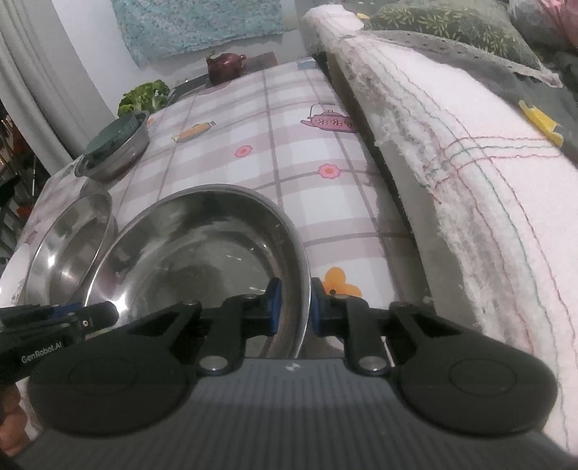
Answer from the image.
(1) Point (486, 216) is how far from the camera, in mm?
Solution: 118 millimetres
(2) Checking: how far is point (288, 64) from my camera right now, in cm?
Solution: 48.0 centimetres
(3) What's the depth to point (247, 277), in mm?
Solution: 180 millimetres
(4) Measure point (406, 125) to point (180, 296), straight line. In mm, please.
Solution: 224 millimetres
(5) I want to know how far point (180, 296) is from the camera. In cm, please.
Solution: 18.6 centimetres
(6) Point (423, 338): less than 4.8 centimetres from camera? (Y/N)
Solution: N
